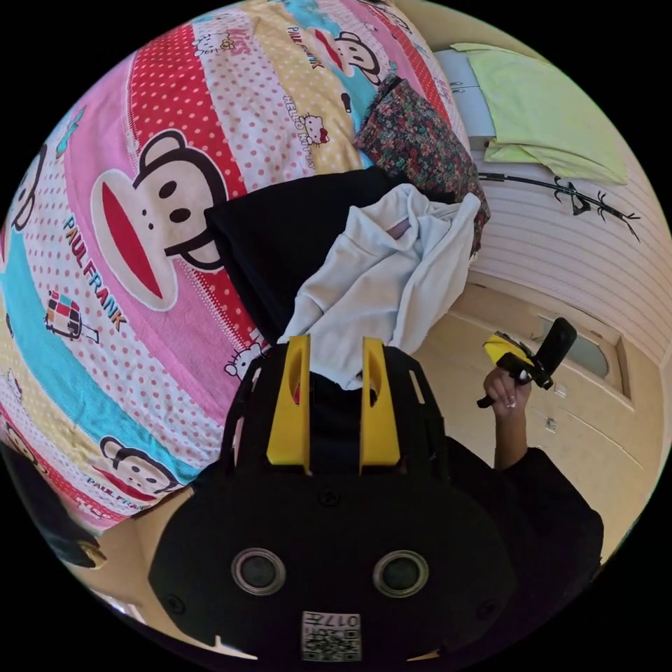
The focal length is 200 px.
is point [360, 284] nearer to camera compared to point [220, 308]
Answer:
no
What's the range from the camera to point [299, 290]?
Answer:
304 millimeters
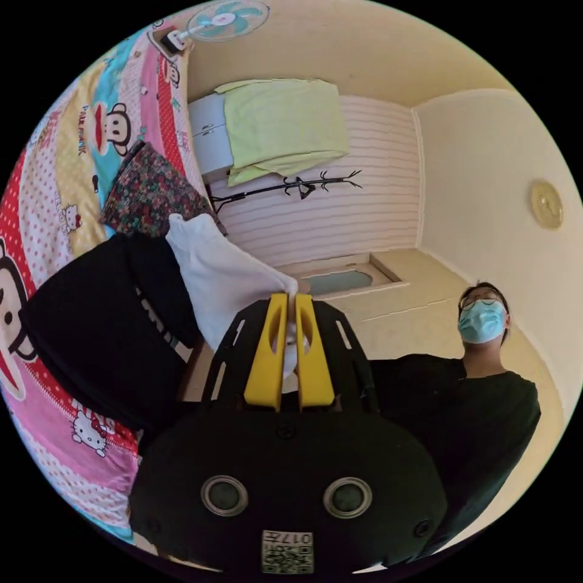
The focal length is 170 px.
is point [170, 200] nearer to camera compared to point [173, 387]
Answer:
no
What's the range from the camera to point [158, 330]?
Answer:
387 millimeters
